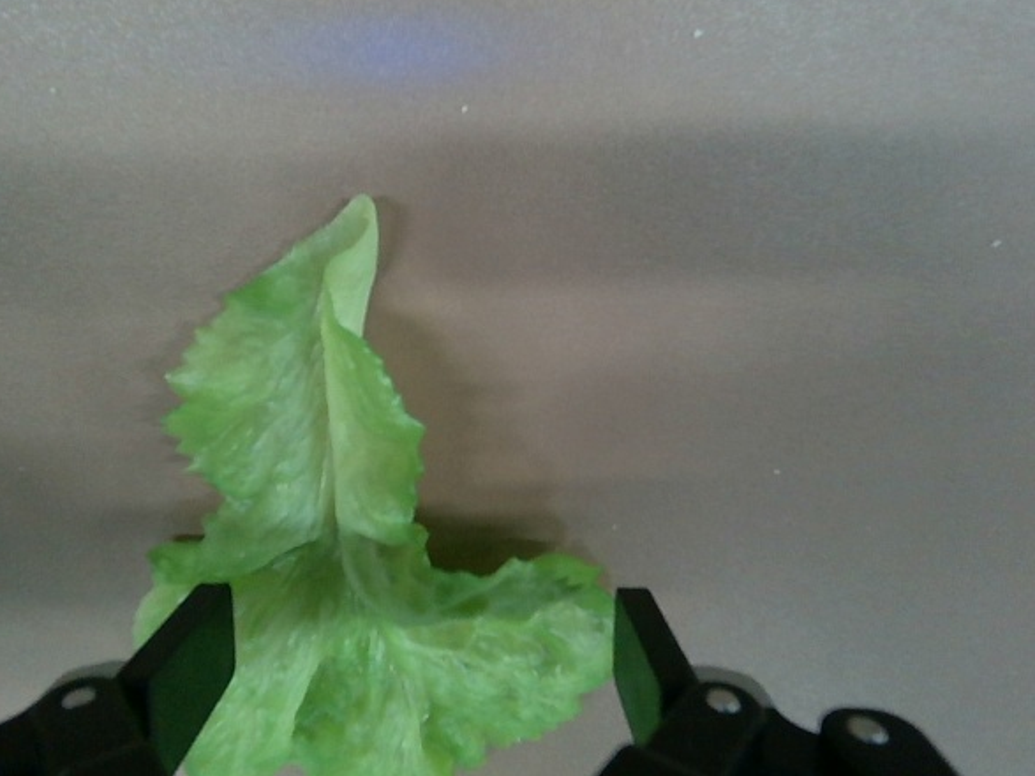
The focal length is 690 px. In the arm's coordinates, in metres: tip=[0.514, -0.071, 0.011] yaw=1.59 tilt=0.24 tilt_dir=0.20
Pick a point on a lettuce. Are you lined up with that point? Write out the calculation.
Lettuce: pixel (390, 664)
Where the gripper would land: (430, 605)
Offset right in the picture ≈ -0.010 m
Offset up in the picture ≈ -0.023 m
Picture right, in the arm's axes = (cos(yaw), sin(yaw)) = (cos(1.59), sin(1.59)) = (-0.019, 1.000)
Picture up, in the arm's axes = (-sin(yaw), cos(yaw)) = (-1.000, -0.019)
Move = offset right × picture right + offset up × picture up = -0.010 × (-0.019, 1.000) + (-0.023) × (-1.000, -0.019) = (0.023, -0.010) m
Target = tip + move = (0.514, -0.071) + (0.023, -0.010) = (0.537, -0.081) m
Distance to move = √(0.023² + (-0.010)²) = 0.025 m
Lined up (within 0.02 m)? 0.025 ≥ 0.02, so no
